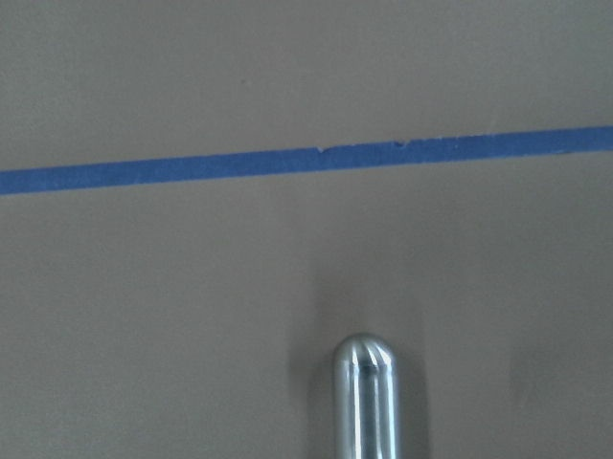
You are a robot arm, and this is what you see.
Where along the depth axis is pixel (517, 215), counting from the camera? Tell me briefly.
Maybe 17.9 cm.
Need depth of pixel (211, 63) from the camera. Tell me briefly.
Somewhere near 18.2 cm.
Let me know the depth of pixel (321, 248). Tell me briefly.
Approximately 18.1 cm.
